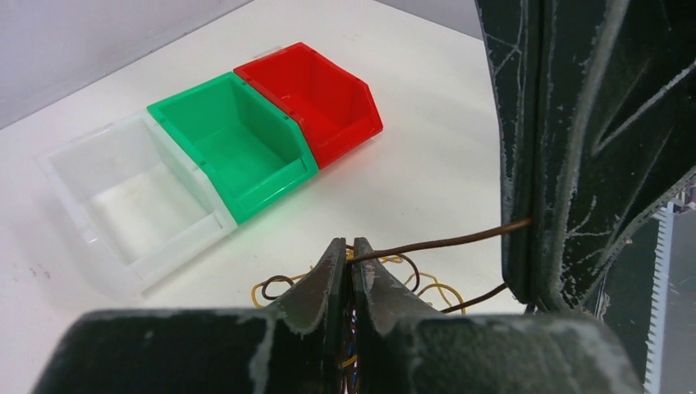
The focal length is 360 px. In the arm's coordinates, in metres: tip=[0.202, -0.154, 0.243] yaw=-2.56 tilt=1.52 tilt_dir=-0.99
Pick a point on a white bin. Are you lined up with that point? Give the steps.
White bin: at (146, 208)
Where the gripper would land, going straight down: (340, 364)
Gap right in the picture: about -0.238 m
Gap up in the picture: about 0.171 m
Picture right, in the arm's axes = (cos(yaw), sin(yaw)) = (cos(-2.56), sin(-2.56)) = (-0.836, -0.549)
Picture up, in the arm's axes = (-sin(yaw), cos(yaw)) = (0.549, -0.836)
Move = gap right * picture right + gap up * picture up = -0.238 * (-0.836, -0.549) + 0.171 * (0.549, -0.836) = (0.293, -0.012) m
Target = tip + move = (0.202, -0.154) + (0.293, -0.012) = (0.495, -0.166) m
Distance to move = sqrt(0.293^2 + (-0.012)^2) = 0.293 m
Lined up (within 0.02 m)? 0.293 >= 0.02, so no
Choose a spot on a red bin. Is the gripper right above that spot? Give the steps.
Red bin: at (310, 88)
Where the gripper would land, going straight down: (340, 364)
Gap right in the picture: about -0.055 m
Gap up in the picture: about 0.394 m
Picture right, in the arm's axes = (cos(yaw), sin(yaw)) = (cos(-2.56), sin(-2.56)) = (-0.836, -0.549)
Picture up, in the arm's axes = (-sin(yaw), cos(yaw)) = (0.549, -0.836)
Move = gap right * picture right + gap up * picture up = -0.055 * (-0.836, -0.549) + 0.394 * (0.549, -0.836) = (0.262, -0.299) m
Target = tip + move = (0.202, -0.154) + (0.262, -0.299) = (0.464, -0.453) m
Distance to move = sqrt(0.262^2 + (-0.299)^2) = 0.398 m
Lined up (within 0.02 m)? 0.398 >= 0.02, so no
